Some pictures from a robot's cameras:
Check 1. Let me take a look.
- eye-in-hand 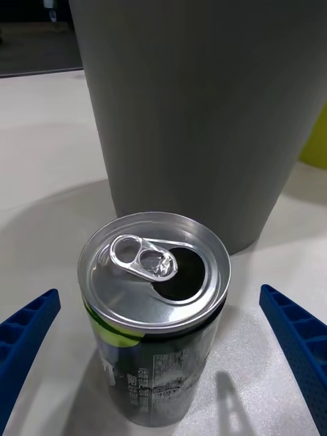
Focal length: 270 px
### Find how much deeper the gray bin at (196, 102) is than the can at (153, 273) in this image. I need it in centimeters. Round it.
4 cm

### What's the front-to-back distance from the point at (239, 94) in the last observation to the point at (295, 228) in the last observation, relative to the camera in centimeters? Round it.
13 cm

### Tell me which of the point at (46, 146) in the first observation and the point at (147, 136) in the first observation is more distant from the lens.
The point at (46, 146) in the first observation

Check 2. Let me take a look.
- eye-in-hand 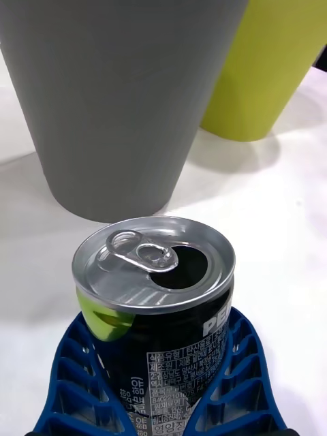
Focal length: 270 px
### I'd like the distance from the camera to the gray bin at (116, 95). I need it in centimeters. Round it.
17 cm

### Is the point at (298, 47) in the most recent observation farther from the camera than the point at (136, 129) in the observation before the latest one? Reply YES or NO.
YES

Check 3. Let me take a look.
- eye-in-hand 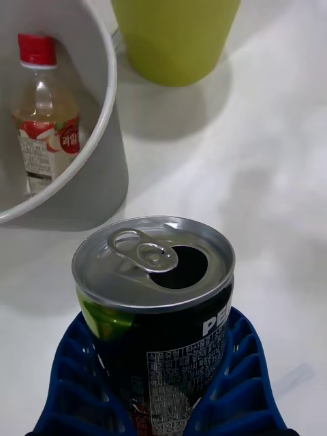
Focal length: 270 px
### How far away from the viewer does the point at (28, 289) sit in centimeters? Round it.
37 cm

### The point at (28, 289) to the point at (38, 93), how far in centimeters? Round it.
26 cm

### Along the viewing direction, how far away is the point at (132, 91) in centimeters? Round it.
42 cm

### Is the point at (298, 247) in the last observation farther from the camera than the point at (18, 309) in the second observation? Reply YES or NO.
YES

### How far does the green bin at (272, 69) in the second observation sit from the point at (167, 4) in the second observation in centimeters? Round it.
27 cm

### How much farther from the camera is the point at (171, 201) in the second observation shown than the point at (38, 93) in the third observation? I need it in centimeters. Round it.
7 cm

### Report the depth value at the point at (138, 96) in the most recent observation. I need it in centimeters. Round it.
42 cm

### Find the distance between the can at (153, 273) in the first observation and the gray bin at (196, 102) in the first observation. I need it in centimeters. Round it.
9 cm

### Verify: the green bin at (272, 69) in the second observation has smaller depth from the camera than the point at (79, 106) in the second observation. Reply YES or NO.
NO

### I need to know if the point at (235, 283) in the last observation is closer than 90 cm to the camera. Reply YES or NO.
YES

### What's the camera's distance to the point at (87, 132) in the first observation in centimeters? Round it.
43 cm

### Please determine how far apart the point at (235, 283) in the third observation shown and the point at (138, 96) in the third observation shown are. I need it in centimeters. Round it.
32 cm

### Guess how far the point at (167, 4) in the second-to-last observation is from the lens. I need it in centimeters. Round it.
13 cm

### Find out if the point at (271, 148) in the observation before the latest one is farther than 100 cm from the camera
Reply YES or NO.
NO

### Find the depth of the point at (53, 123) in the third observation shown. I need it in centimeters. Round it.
27 cm

